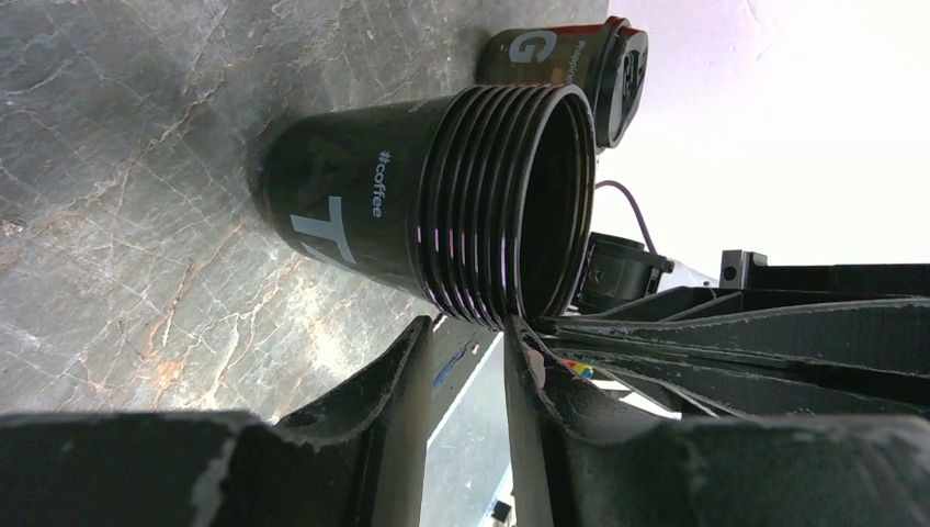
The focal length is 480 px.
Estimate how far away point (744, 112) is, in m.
0.628
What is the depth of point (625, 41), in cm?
29.0
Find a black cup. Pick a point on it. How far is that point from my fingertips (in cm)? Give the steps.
Where the fingertips would meet: at (466, 324), depth ≈ 14.9 cm
Black cup: at (586, 55), depth ≈ 29.3 cm
Forward = object depth - fingertip depth = 29.3 - 14.9 = 14.4 cm
Right of the fingertips ≈ 7.2 cm
Down from the fingertips ≈ -14.9 cm
Straight-line distance = √(forward² + right² + down²) = √(14.4² + 7.2² + (-14.9)²) = 21.9 cm
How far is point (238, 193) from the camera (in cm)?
19.6
